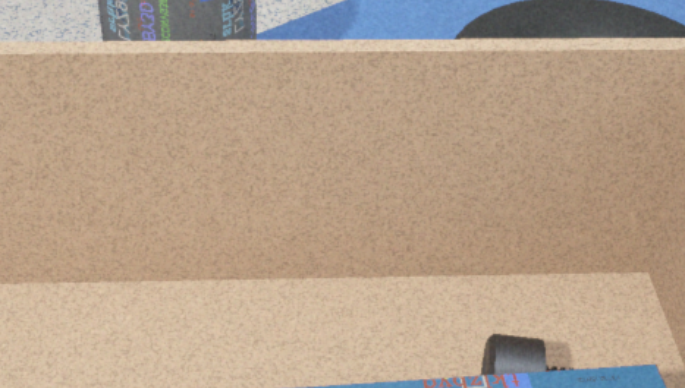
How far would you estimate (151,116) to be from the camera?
15.74 inches

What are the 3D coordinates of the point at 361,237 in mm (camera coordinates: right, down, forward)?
(8, 18, 449)

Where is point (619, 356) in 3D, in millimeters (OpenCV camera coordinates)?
(112, 66, 437)

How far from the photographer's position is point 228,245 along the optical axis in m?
0.447

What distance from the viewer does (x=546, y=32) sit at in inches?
23.88

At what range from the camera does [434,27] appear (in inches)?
24.52

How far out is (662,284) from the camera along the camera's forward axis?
0.457 m

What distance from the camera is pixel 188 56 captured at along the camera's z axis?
383 mm

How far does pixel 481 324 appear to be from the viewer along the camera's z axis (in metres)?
0.447

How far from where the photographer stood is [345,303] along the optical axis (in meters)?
0.453

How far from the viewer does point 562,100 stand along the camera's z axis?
0.407 meters
